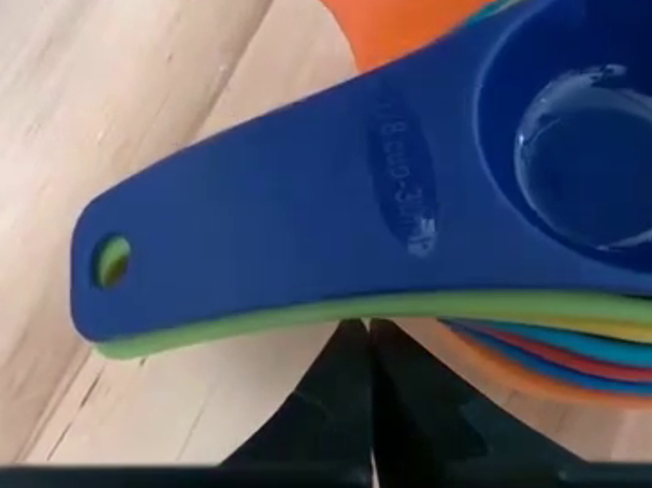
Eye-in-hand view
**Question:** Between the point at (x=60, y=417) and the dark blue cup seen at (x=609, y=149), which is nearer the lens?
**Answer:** the dark blue cup seen at (x=609, y=149)

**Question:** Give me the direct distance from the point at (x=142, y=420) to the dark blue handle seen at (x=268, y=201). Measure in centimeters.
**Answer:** 9 cm

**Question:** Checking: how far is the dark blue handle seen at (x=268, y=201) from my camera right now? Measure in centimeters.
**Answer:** 9 cm

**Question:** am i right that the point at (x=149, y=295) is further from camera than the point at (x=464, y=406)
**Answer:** yes

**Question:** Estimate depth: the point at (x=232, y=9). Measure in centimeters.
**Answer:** 20 cm

